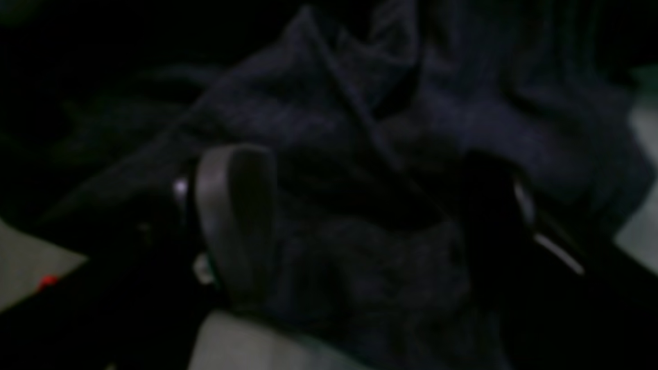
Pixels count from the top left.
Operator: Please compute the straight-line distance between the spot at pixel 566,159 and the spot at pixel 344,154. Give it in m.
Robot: 0.066
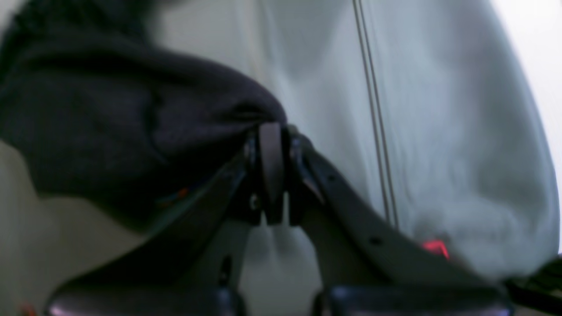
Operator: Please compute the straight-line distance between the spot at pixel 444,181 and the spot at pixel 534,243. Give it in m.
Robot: 0.105
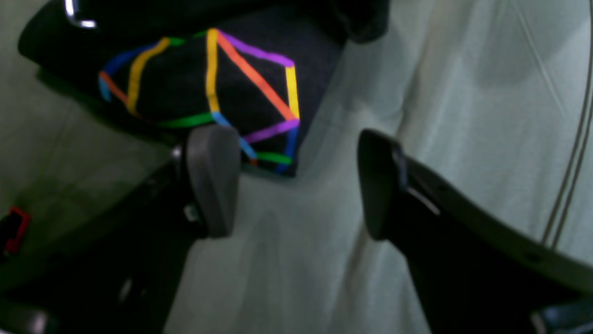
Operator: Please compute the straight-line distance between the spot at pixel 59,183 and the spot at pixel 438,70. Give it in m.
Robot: 0.299
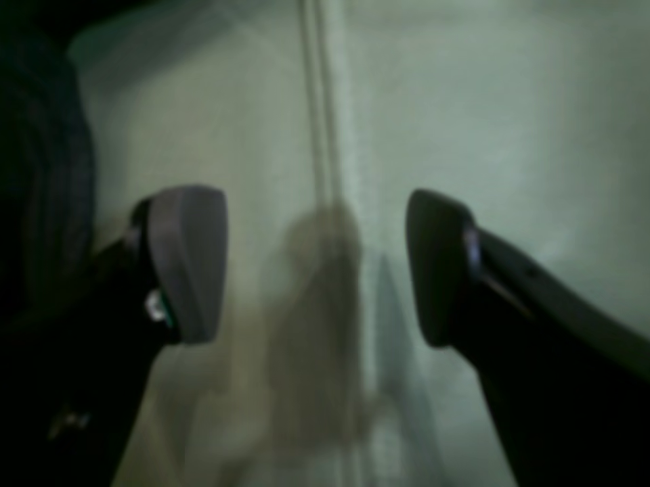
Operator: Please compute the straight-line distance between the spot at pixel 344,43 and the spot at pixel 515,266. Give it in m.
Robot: 0.120
